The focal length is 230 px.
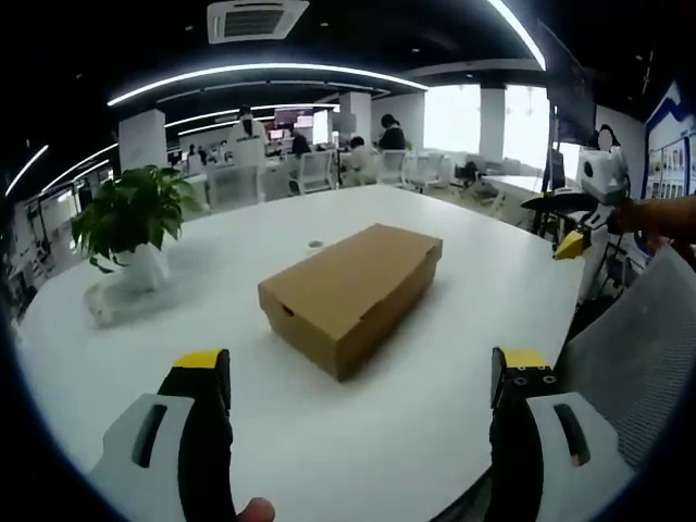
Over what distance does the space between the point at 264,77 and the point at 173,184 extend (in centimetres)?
527.8

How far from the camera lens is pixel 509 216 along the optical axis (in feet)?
6.92

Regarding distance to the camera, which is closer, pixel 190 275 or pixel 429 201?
pixel 190 275

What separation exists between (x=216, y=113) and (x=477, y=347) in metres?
7.12

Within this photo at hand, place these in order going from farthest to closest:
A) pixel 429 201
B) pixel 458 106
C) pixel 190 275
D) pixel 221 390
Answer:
pixel 458 106 → pixel 429 201 → pixel 190 275 → pixel 221 390

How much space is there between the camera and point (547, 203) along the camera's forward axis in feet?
0.91

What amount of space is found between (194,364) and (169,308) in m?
0.43

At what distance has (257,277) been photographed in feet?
1.55

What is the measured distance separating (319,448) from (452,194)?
4.55 metres

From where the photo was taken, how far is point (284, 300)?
0.887ft

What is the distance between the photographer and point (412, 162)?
11.491ft

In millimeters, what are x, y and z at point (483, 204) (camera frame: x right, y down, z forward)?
(2200, -843, 3614)

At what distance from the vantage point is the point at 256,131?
2.31 metres

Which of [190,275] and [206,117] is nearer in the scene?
[190,275]

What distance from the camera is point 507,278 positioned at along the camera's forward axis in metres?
0.45

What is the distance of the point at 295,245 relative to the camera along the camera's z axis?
614 mm

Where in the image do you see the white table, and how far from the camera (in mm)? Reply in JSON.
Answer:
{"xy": [435, 370], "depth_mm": 272}

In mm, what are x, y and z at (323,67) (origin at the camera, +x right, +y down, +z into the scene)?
(-696, -3614, 3419)

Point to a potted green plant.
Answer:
[133,226]

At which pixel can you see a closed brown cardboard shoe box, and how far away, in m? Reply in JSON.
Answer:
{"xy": [350, 290], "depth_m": 0.289}
